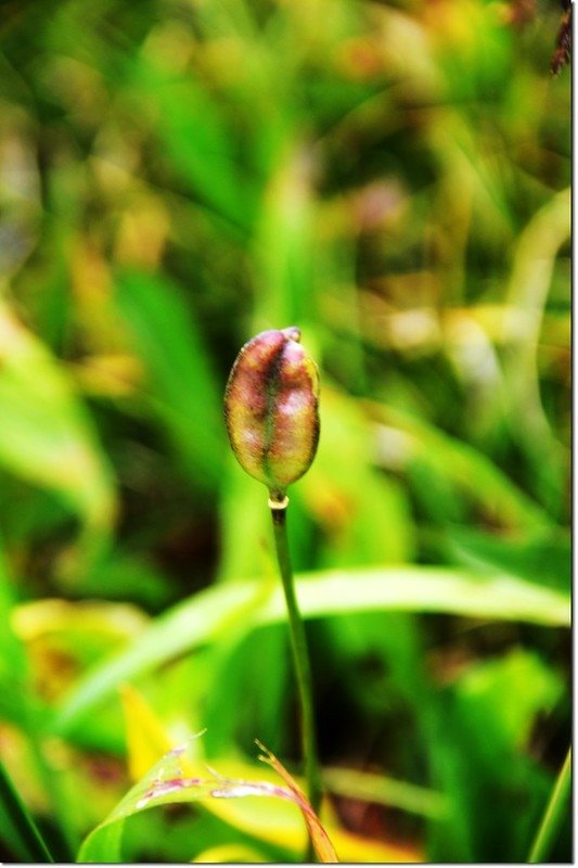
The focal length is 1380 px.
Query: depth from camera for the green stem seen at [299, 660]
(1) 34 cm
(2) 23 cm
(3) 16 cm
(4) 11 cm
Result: (3) 16 cm
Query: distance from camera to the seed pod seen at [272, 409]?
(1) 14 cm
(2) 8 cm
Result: (1) 14 cm
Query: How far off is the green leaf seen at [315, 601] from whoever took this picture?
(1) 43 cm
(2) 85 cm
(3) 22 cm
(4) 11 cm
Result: (3) 22 cm
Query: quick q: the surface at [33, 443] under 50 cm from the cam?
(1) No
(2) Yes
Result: (2) Yes
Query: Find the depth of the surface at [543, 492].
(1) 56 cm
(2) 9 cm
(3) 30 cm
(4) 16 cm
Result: (3) 30 cm
